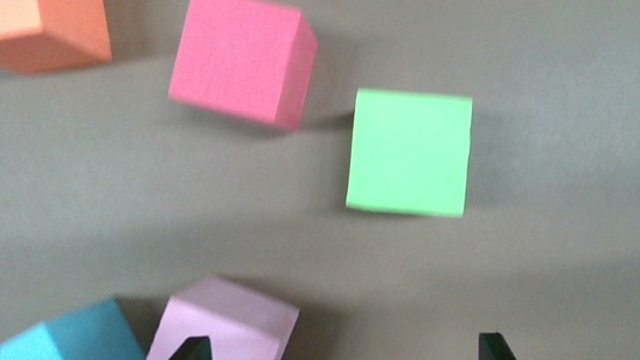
Question: To move the view from the pink block at (248, 49) over to the small matte green foam cube at (411, 137), should the camera pan left or right?
Answer: right

Question: Which one, the pink block at (248, 49) or the small matte green foam cube at (411, 137), is not the rightmost of the two?
Answer: the pink block

Question: For a loop over y counting up from 0 in top-left-origin pixel coordinates, which is reached first, the pink block at (248, 49) or the small matte green foam cube at (411, 137)?
Answer: the pink block

